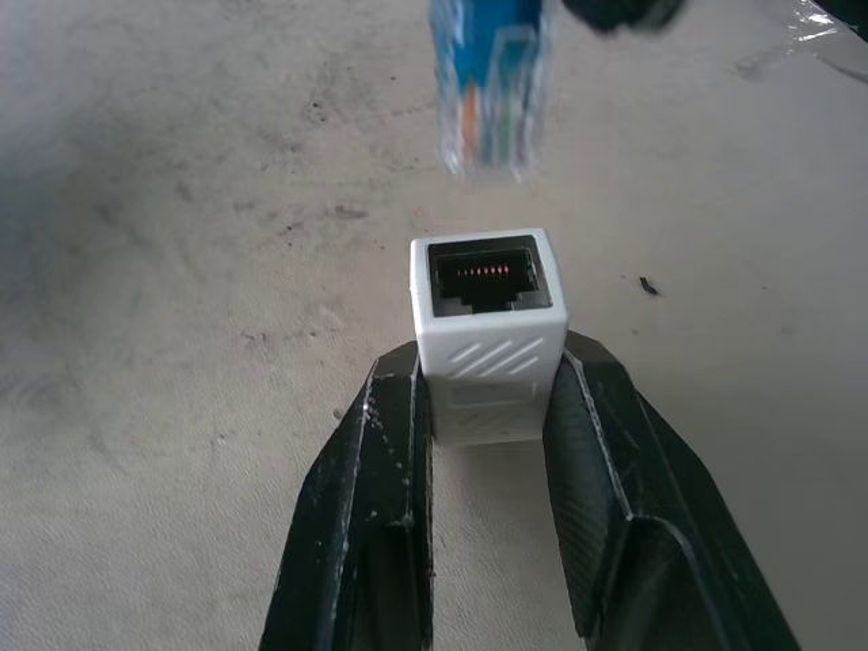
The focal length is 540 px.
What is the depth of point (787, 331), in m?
0.108
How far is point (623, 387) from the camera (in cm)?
7.2
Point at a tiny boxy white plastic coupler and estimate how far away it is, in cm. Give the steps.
Pixel: (487, 335)
Endpoints: (418, 344), (568, 330)
Size in the image = sqrt((568 - 418)**2 + (344 - 330)**2) = 151 px
True size ~ 2.1 cm
Distance from the camera = focal length * true size / size in the image = 540 * 2.1 / 151 = 7.5 cm
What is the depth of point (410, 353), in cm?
8.8
